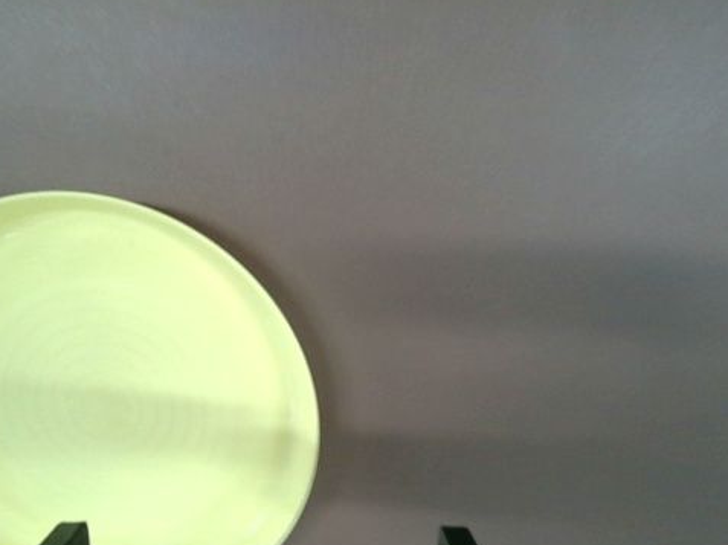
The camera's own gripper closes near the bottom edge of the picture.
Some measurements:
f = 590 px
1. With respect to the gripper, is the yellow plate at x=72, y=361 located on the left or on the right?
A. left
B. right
A.
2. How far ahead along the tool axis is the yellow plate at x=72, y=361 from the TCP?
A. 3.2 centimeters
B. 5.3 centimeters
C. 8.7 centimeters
C.
